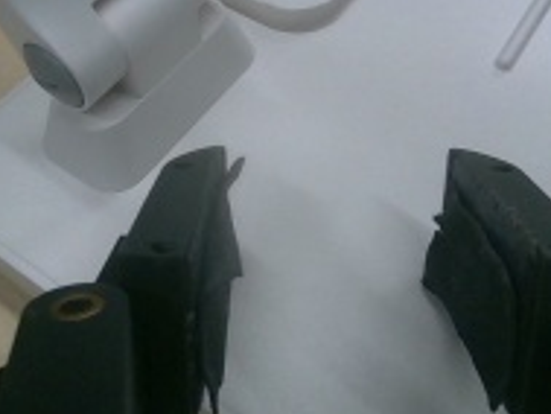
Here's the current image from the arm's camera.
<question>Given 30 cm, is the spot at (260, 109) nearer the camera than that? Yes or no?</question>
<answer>yes</answer>
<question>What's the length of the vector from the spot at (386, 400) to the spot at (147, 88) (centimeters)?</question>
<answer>roughly 6.8 cm</answer>
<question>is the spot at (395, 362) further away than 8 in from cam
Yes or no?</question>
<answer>no</answer>
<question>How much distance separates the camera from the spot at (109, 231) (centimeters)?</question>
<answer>I'd estimate 11.6 cm.</answer>
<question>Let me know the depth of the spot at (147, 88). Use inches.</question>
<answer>That's 4.5 in.</answer>
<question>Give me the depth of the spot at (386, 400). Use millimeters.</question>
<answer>Estimated at 102 mm.</answer>
